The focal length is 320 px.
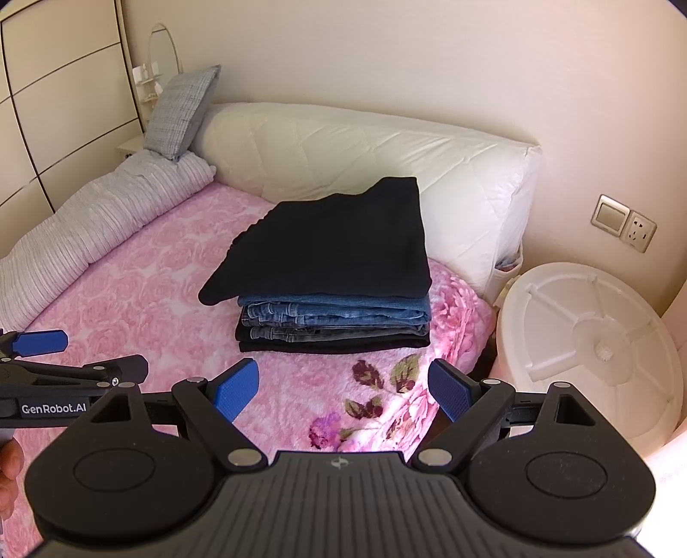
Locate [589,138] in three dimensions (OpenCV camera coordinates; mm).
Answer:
(541, -329, 478)

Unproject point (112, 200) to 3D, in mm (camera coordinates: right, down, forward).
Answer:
(-799, -319, 889)

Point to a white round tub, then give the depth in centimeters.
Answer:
(592, 347), 46.6 centimeters

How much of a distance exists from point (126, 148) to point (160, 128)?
30.43 inches

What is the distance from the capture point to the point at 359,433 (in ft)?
1.43

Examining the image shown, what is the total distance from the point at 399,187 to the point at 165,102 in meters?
1.10

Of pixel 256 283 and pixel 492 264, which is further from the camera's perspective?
pixel 492 264

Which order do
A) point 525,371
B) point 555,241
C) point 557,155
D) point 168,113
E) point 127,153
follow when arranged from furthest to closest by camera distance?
1. point 127,153
2. point 168,113
3. point 555,241
4. point 557,155
5. point 525,371

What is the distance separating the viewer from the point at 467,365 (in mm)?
740

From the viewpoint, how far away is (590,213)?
564 mm

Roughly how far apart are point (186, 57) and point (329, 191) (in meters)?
1.23

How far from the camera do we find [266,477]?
0.05 m

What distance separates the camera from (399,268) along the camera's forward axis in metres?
0.48

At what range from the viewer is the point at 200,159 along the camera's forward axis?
41.62 inches

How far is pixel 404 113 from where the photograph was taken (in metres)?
0.76

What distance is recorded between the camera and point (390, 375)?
1.631 ft

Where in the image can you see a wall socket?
[638,231]

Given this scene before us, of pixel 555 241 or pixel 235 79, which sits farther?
pixel 235 79

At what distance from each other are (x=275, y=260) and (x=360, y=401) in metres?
0.26
